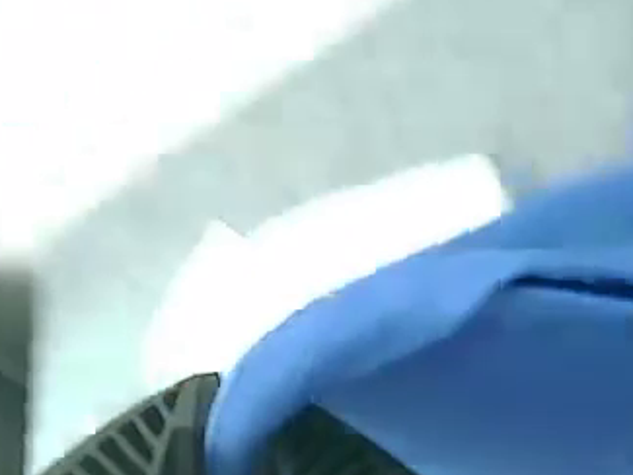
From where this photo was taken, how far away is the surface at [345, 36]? 54.6 cm
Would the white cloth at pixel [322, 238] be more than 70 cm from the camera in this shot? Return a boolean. False
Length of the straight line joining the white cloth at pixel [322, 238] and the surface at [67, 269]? 30.4 cm
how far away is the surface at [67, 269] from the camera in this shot 66.0 cm
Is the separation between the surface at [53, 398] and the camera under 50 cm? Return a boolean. False
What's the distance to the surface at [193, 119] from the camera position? 61.7 cm
